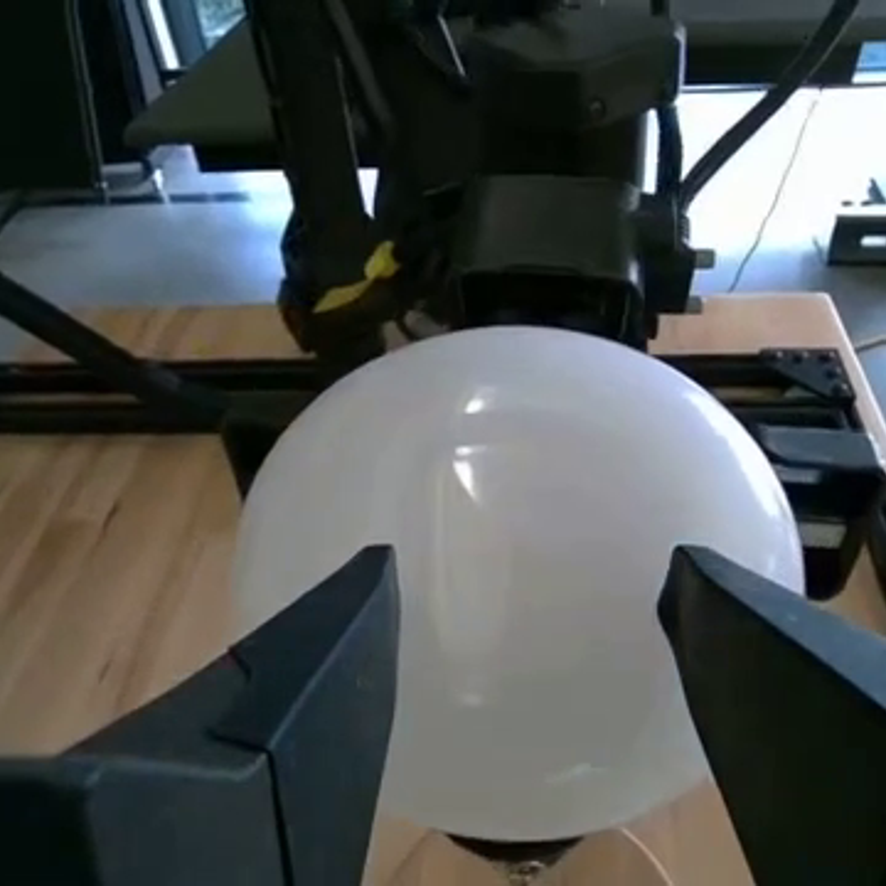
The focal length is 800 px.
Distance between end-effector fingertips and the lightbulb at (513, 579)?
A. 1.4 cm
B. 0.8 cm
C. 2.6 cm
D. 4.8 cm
C.
